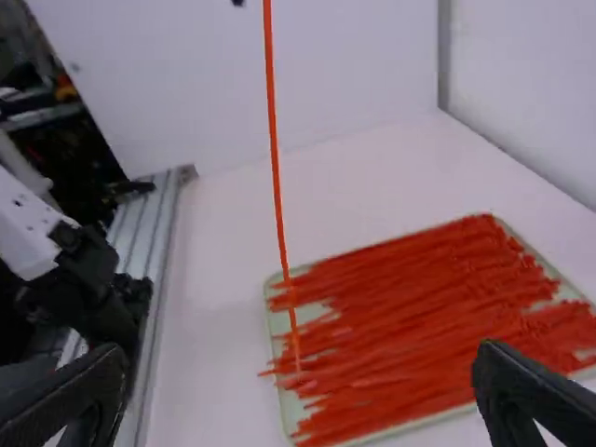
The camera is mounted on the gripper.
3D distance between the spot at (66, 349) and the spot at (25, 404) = 52.8 centimeters
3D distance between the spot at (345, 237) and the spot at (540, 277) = 27.7 centimeters
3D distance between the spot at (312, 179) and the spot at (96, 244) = 45.1 centimeters
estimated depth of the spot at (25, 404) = 6.4 centimeters
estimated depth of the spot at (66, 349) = 49.6 centimeters
